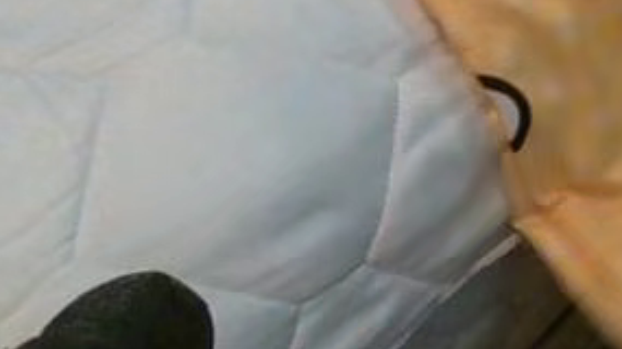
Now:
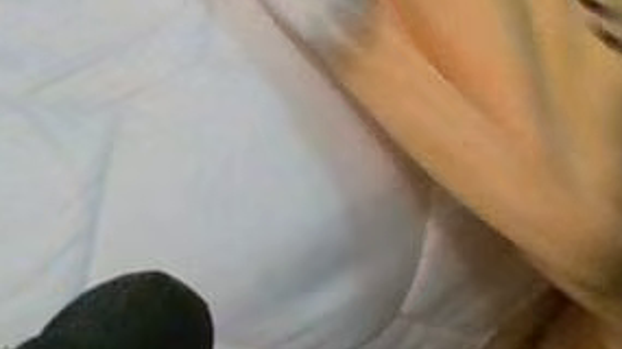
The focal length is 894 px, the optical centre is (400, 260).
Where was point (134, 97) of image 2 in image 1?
[122, 64]
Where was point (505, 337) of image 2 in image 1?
[475, 289]
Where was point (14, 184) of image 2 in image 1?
[16, 142]
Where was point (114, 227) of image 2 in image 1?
[104, 179]
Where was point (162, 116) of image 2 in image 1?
[148, 81]
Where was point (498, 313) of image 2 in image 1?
[461, 263]
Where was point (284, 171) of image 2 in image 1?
[257, 129]
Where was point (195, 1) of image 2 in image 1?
out of view
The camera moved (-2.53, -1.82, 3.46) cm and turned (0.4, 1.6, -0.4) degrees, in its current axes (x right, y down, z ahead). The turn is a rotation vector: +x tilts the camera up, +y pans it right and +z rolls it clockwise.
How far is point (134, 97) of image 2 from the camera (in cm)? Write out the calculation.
In image 1: (122, 64)
Lens distortion: small
Without the rotation = (122, 64) rotated by (-0.4, -1.6, 0.4) degrees = (96, 67)
Parallax in x = 96 - 134 = -38 px
Pixels from centre = 96 - 400 = -304 px
Depth = (focal length * move right - pixels from centre * move ahead) / parallax = (894 * (-2.53) - (-304) * 3.46) / (-38) = (-2261.82 - (-1051.84)) / (-38) = -1209.98 / (-38) = 31.8 cm
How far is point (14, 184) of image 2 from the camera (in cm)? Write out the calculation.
In image 1: (16, 142)
Lens distortion: small
Without the rotation = (16, 142) rotated by (-0.4, -1.6, 0.4) degrees = (-13, 144)
Parallax in y = 144 - 184 = -40 px
Pixels from centre = 144 - 260 = -116 px
Depth = (focal length * move down - pixels from centre * move ahead) / parallax = (894 * (-1.82) - (-116) * 3.46) / (-40) = (-1627.08 - (-401.36)) / (-40) = -1225.72 / (-40) = 30.6 cm
